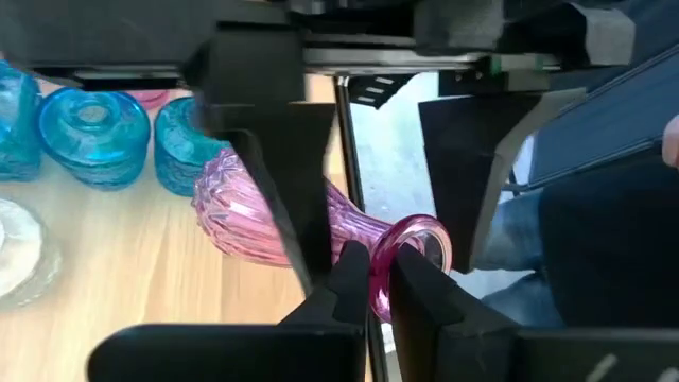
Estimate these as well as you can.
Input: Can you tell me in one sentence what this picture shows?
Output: A black robotic gripper is around a pink ribbed glass vase at the edge of a light wooden table, with blue glass vases and a clear round glass item to the left and someone in jeans partly visible on the right.
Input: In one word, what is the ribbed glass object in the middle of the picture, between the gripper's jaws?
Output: Vase
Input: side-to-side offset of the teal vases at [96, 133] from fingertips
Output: 18.3 cm to the left
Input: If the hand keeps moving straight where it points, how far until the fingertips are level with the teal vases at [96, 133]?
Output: 14.1 cm
